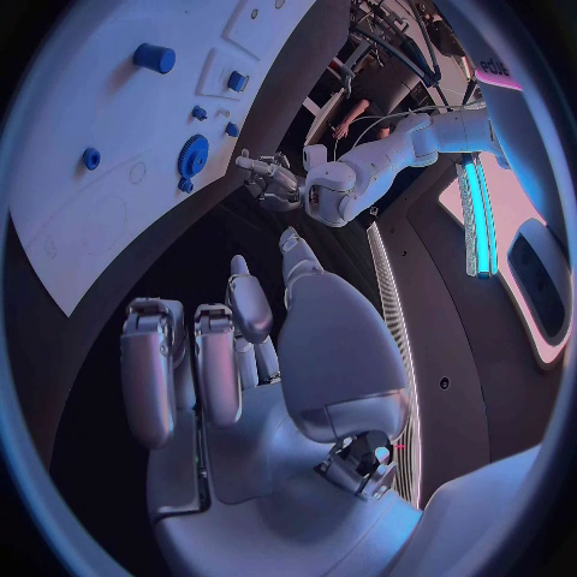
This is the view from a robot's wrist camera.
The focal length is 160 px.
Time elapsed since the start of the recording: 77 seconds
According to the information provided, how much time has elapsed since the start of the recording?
The time elapsed since the start of the recording is 77 seconds.
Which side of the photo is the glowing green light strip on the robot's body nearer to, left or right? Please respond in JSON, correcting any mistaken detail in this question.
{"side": "right", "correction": "The glowing strip is cyan, not green."}
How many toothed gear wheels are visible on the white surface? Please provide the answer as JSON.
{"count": 1}
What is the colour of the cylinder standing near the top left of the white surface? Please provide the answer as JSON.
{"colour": "blue"}
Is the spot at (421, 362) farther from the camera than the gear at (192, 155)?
yes
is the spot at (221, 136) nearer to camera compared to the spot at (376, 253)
yes
